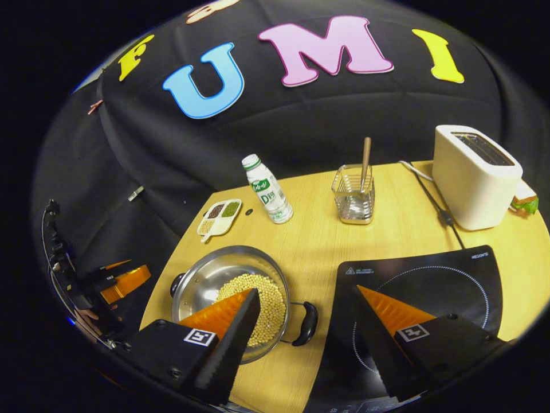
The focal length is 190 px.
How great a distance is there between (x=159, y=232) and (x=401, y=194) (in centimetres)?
114.5

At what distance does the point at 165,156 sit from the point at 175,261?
23.55 inches

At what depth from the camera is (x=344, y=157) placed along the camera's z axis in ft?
2.198

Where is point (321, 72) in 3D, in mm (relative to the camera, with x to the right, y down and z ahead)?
(134, -524, 452)

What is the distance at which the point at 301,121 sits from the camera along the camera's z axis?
0.607 m

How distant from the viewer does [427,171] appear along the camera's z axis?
38.9cm

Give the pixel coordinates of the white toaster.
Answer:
(473, 175)

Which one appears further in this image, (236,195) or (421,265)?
(236,195)

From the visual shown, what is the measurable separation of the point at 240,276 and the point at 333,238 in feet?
0.749

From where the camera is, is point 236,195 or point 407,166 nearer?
point 407,166

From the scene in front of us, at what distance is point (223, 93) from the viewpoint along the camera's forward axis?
1.850 ft

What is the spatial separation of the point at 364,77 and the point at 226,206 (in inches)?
28.87

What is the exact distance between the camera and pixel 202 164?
81.3 cm

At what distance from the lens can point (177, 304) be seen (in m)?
0.306

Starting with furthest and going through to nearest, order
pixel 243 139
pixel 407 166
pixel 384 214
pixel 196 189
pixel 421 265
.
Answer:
pixel 196 189 > pixel 243 139 > pixel 407 166 > pixel 384 214 > pixel 421 265

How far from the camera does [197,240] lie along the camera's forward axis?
0.614 meters

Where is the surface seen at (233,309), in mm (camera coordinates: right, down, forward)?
(-33, 82, 110)

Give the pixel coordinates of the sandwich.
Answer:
(525, 199)

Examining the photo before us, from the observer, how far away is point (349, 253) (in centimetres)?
33.4
